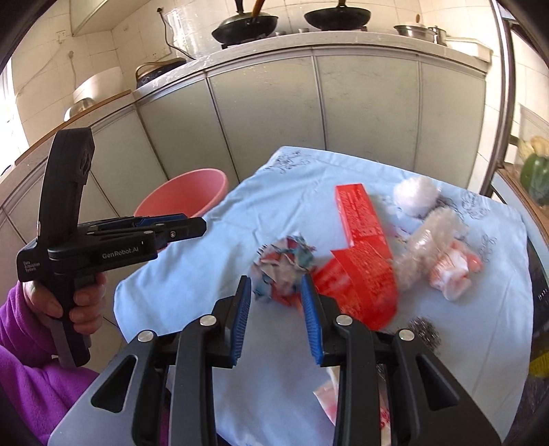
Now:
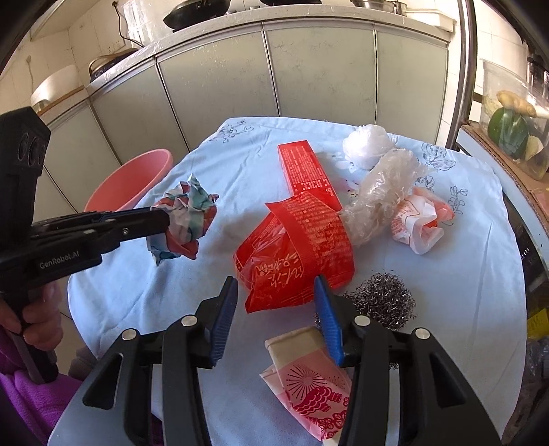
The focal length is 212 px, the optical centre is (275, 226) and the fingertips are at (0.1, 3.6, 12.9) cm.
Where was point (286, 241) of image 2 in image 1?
[349, 288]
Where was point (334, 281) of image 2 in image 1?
[380, 321]
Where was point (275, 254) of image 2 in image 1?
[339, 298]
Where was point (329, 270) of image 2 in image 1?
[379, 312]
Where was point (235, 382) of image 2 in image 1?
[289, 398]
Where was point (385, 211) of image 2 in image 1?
[428, 264]
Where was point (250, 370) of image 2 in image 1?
[303, 387]
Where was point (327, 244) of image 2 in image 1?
[380, 291]
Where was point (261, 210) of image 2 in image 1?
[320, 250]
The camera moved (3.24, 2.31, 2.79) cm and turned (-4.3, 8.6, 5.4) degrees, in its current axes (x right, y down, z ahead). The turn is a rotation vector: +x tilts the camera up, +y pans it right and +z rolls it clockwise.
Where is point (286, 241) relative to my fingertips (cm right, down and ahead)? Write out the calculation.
In image 1: (349, 288)
Lens distortion: too large to triangulate
Depth by eye ≈ 13.8 cm
Right of the camera = (x - centre x) · depth / focal length = (286 - 275) · 13.8 / 212 = 0.7 cm
Down from the camera = (y - centre y) · depth / focal length = (241 - 226) · 13.8 / 212 = 1.0 cm
Offset = (right, down, depth) - fingertips = (0.7, 1.0, 13.8) - (0.1, 3.6, 12.9) = (0.6, -2.6, 0.9) cm
If I closed now, would that point be between the fingertips? no
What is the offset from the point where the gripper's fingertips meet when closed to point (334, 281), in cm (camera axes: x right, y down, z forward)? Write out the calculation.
In image 1: (380, 321)
Lens distortion: too large to triangulate
Depth by eye ≈ 14.2 cm
Right of the camera ≈ 4.2 cm
Down from the camera ≈ 3.9 cm
Offset = (right, down, depth) - fingertips = (4.2, 3.9, 14.2) - (0.1, 3.6, 12.9) = (4.1, 0.3, 1.3) cm
If I closed now, would that point be between the fingertips? maybe
